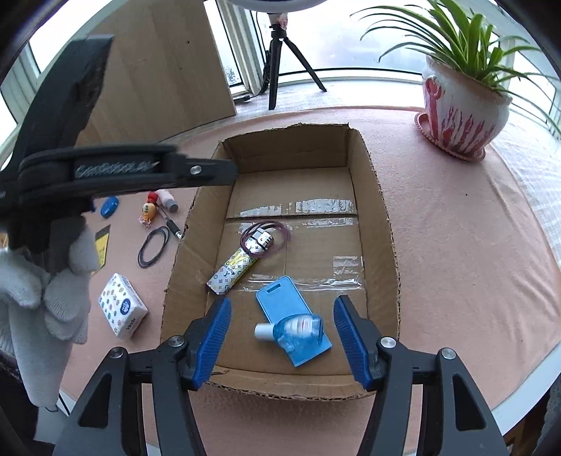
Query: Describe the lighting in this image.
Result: Bright daylight comes in through the windows at the back, which look washed out.
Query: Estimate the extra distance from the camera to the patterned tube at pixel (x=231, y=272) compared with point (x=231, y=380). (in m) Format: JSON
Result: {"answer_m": 0.069}
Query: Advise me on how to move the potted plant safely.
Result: Support the pot from below with both hands and keep it upright, rather than pulling on the leaves.
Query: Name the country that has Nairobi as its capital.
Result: Nairobi is the capital of Kenya.
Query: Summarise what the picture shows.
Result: A black gripper with blue-padded fingers reaches over an open cardboard box holding a few small items, on a cloth-covered table by some windows with a potted plant nearby.
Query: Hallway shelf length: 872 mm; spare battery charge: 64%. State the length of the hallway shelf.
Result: 872 mm
